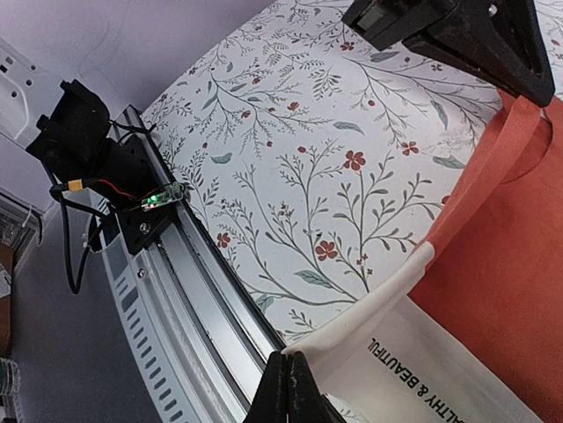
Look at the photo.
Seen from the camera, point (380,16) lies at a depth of 4.2 in.
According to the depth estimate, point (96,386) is 9.4 in from the camera.
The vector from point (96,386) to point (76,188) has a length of 8.3 in.
